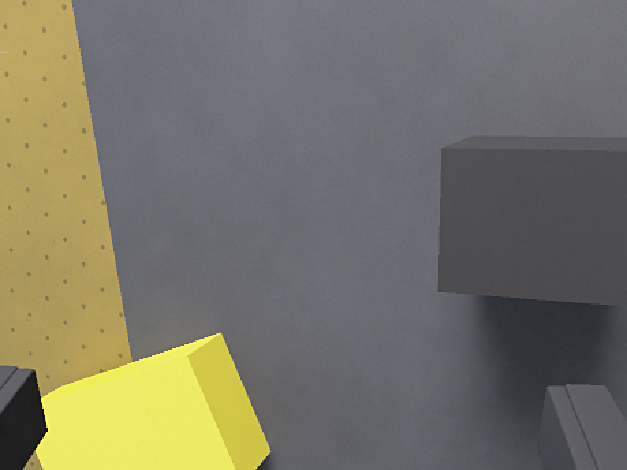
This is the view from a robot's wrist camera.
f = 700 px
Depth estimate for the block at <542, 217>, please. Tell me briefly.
Estimated at 18.3 cm.
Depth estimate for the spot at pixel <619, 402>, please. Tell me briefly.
Estimated at 24.7 cm.
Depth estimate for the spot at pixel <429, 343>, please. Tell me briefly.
Estimated at 26.8 cm.
